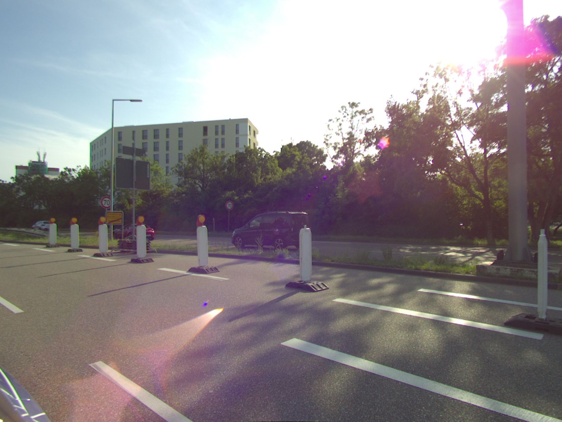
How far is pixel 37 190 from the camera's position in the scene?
6659 centimetres

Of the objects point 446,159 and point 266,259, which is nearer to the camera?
point 266,259

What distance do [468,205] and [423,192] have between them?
340 cm

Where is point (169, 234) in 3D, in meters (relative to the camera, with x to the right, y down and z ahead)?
(-10.62, 2.22, 33.87)

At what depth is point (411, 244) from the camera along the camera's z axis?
20.0 meters

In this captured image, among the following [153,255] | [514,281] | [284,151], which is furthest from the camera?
[284,151]

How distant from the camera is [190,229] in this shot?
35.7 metres

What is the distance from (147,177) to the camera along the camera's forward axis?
1578cm

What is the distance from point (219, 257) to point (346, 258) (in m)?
4.50

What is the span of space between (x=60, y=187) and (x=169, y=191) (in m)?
25.6

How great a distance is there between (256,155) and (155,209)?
13.8 metres

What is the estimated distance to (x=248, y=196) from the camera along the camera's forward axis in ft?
112

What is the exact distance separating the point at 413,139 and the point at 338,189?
7.94m

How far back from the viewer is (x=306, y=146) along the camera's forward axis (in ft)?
189

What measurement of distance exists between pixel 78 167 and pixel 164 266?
56.7m

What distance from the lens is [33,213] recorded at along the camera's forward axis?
220 feet

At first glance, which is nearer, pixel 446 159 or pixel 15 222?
pixel 446 159

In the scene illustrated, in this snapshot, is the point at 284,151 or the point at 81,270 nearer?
the point at 81,270

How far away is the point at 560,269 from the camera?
702 cm

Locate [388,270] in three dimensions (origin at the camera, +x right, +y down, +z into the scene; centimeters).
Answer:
(272, 145, 878)

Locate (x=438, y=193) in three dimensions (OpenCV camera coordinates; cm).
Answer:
(1107, -119, 2429)

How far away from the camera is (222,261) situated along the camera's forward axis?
457 inches

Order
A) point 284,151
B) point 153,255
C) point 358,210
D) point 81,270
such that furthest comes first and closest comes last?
point 284,151 > point 358,210 > point 153,255 > point 81,270
